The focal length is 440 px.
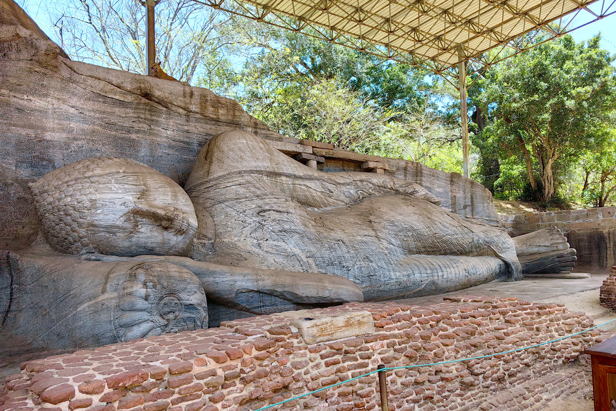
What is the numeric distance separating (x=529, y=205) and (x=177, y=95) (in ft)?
47.2

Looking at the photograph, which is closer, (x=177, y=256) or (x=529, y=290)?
(x=177, y=256)

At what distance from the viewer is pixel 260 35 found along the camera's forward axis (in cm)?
1766

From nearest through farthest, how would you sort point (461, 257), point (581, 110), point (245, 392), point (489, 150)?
point (245, 392)
point (461, 257)
point (581, 110)
point (489, 150)

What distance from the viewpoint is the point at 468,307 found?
3994 millimetres

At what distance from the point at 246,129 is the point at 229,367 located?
4148 mm

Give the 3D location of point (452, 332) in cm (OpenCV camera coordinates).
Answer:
(121, 106, 371)

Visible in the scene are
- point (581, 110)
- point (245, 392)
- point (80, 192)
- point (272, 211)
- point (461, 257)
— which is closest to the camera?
point (245, 392)

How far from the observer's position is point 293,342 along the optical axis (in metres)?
2.85

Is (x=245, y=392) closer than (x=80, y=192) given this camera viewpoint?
Yes

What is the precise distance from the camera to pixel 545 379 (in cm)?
407

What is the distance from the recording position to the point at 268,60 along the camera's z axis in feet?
55.0

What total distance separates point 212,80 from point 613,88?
1302 cm

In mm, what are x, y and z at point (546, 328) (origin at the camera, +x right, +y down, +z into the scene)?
(2293, 1182, 4258)

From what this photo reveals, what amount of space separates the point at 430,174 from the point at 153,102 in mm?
5205

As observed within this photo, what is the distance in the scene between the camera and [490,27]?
41.2ft

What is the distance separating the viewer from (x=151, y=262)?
132 inches

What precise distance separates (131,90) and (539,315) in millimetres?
5098

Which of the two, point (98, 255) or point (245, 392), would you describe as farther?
point (98, 255)

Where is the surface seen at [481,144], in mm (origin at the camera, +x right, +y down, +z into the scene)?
(7559, -2669, 19266)

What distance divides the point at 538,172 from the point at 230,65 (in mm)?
12026

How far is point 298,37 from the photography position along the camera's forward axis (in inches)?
747

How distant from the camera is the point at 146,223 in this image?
3805mm
